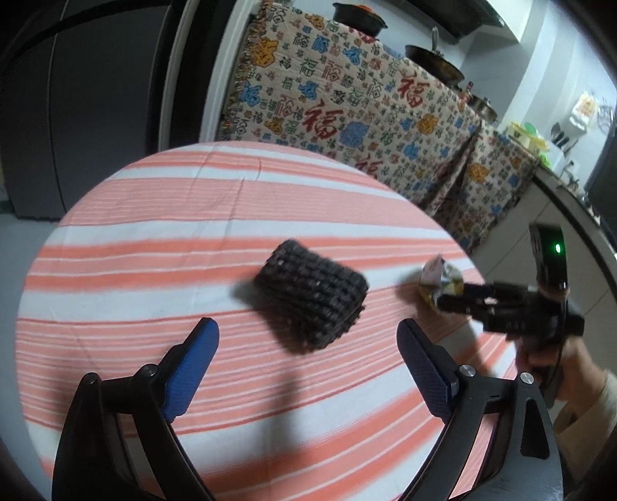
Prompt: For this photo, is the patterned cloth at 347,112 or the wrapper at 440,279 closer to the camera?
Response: the wrapper

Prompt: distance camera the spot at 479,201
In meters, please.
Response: around 0.797 m

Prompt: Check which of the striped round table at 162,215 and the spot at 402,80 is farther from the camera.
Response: the spot at 402,80

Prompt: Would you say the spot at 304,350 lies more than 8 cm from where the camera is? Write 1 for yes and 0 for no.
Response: 1

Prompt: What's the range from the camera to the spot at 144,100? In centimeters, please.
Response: around 39.4 cm

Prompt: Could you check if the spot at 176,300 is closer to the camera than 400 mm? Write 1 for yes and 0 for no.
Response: 1

